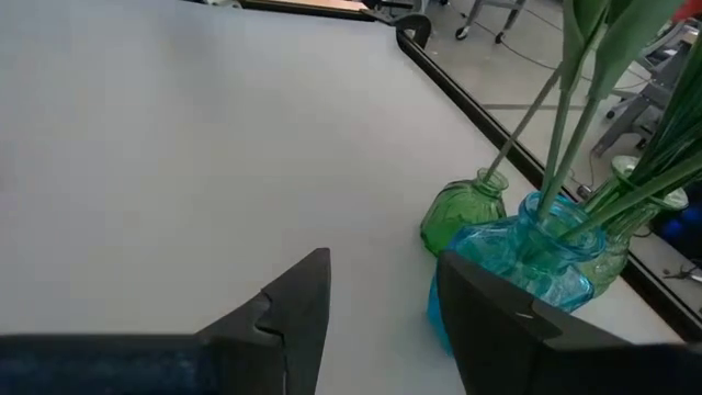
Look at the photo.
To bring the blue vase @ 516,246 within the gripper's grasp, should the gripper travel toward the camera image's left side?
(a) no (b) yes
a
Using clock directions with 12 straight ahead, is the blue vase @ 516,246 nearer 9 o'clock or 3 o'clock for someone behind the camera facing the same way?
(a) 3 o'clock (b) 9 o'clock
a
